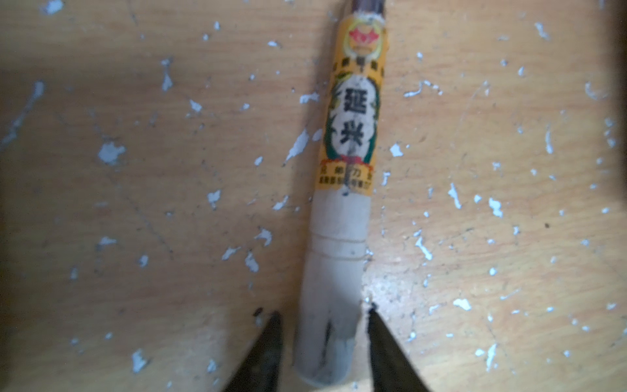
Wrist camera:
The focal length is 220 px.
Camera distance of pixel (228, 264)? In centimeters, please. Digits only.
9.3
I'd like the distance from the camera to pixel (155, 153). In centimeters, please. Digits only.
8.7
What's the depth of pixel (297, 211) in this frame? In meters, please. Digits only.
0.097
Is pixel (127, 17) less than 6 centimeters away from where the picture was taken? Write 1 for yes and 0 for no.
0
